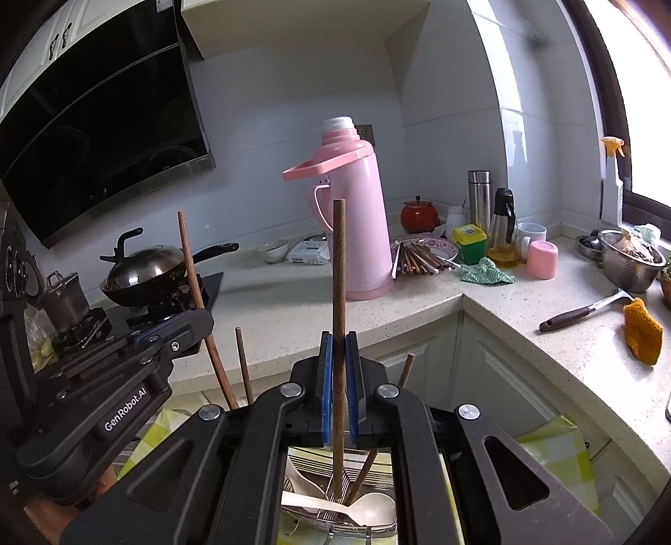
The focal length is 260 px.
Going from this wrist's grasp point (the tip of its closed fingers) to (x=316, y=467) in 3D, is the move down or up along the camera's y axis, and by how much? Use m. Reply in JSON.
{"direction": "down", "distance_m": 0.223}

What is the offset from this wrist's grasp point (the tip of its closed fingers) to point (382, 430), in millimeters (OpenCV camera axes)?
(12, 9, -63)

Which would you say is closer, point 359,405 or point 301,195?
point 359,405

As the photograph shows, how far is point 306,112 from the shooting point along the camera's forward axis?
805mm

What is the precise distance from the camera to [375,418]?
0.232ft

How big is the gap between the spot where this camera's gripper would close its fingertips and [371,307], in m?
0.397

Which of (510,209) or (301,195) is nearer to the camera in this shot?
(510,209)

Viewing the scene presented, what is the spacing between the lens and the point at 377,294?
0.542 metres

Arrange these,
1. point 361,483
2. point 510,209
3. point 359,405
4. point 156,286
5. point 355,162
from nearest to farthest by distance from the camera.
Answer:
point 359,405 < point 361,483 < point 355,162 < point 510,209 < point 156,286

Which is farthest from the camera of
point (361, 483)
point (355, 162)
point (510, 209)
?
point (510, 209)

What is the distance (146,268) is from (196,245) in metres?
0.366

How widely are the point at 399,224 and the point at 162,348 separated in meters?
0.970

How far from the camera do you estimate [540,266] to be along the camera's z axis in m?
0.456

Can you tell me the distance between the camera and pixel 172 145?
60.6cm

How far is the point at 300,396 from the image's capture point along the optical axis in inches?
3.00

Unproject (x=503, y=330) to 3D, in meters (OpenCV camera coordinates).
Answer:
(0.296, 0.095, 0.385)

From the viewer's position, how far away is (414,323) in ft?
1.580

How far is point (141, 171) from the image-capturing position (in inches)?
24.17

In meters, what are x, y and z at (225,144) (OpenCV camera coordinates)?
(-0.401, -0.472, 0.776)

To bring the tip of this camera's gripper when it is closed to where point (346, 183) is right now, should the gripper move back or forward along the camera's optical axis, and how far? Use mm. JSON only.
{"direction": "forward", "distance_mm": 317}

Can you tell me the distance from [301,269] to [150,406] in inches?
27.51

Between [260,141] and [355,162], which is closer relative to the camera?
[355,162]

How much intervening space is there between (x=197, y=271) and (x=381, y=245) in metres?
0.742

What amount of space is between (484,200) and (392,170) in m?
0.486

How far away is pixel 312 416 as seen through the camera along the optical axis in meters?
0.071

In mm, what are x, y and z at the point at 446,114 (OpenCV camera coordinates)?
(345, -513, 648)
